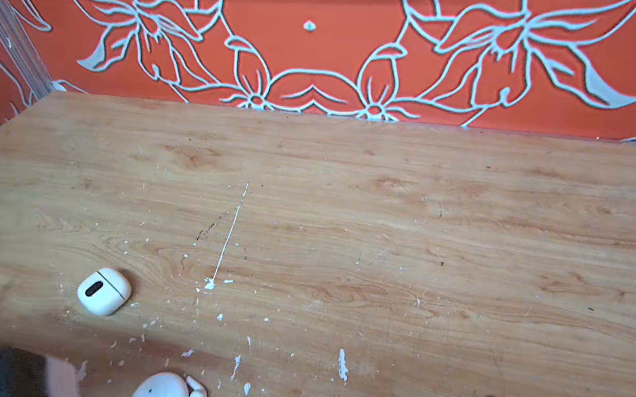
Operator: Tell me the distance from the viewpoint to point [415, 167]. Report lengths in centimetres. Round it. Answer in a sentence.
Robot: Judging by eye, point [415, 167] is 54 centimetres from the camera.
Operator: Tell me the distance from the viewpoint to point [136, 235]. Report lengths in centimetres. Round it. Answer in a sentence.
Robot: Judging by eye, point [136, 235] is 47 centimetres from the camera.
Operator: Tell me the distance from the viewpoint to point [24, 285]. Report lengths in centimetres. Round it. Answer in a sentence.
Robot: Judging by eye, point [24, 285] is 42 centimetres from the camera.
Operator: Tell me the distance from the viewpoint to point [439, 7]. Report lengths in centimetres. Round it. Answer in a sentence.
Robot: Judging by eye, point [439, 7] is 53 centimetres from the camera.
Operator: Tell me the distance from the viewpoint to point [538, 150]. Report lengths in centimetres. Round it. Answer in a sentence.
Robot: Judging by eye, point [538, 150] is 54 centimetres from the camera.
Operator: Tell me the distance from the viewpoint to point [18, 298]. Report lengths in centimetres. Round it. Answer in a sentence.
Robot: Judging by eye, point [18, 298] is 41 centimetres from the camera.
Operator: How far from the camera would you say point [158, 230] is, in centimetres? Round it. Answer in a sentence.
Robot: Relative to the camera, point [158, 230] sits at a depth of 48 centimetres.
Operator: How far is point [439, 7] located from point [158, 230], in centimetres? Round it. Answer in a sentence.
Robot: The distance of point [439, 7] from point [158, 230] is about 50 centimetres.
